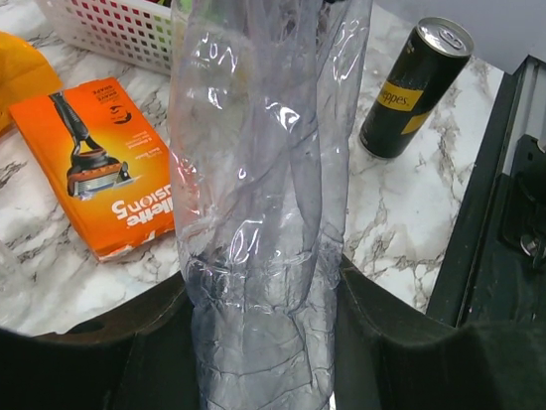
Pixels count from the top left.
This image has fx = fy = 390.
The orange pouch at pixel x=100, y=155 would fall on which page of a book spread, left or right, if the image is printed as-is?
Answer:
Left
Is the orange pouch's pixel x-coordinate less than half the image width?
Answer:
Yes
